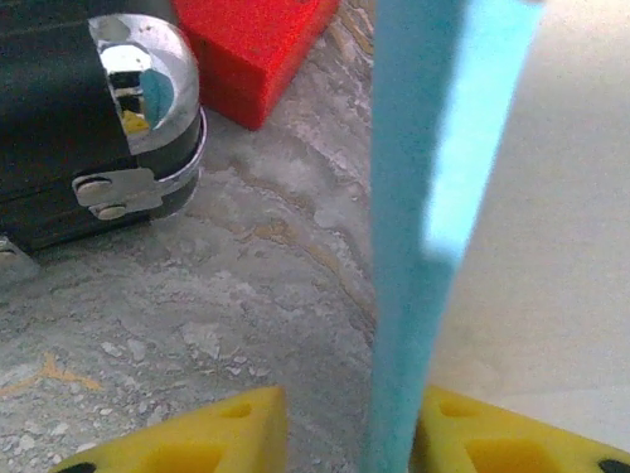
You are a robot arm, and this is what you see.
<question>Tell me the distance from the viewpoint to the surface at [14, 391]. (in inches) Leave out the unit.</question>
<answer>4.5</answer>
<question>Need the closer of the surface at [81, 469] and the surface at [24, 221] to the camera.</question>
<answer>surface at [81, 469]</answer>
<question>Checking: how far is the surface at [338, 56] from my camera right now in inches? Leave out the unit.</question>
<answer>6.3</answer>
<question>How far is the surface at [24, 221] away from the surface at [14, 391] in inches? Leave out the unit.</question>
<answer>1.9</answer>
